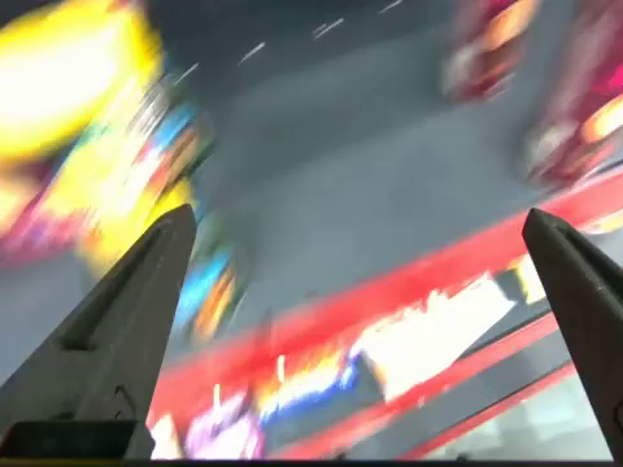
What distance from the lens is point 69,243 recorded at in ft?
1.321

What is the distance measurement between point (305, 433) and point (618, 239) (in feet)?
2.288

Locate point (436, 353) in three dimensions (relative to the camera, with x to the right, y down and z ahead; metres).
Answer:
(0.210, 0.201, 0.694)

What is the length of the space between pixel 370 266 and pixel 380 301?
3.0 centimetres

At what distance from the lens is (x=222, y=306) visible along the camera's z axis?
1.033 feet

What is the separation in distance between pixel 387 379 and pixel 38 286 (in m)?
0.510

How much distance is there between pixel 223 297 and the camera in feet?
1.013

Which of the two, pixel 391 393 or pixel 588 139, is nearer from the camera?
pixel 588 139

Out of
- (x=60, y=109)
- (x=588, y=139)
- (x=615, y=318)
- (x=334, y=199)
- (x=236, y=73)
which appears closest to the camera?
(x=615, y=318)

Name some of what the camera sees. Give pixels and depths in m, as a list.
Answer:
- shelf (461, 266): 0.354 m

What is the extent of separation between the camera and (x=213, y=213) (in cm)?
40.0

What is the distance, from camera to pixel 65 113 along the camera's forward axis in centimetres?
17.5

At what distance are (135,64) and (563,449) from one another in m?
1.337

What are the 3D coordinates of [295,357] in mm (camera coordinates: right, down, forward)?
(-12, 99, 336)

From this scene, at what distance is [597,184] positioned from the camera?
0.362 m

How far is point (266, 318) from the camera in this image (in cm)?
32.8

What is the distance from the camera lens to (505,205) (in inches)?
14.31

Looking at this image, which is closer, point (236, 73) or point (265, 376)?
point (265, 376)
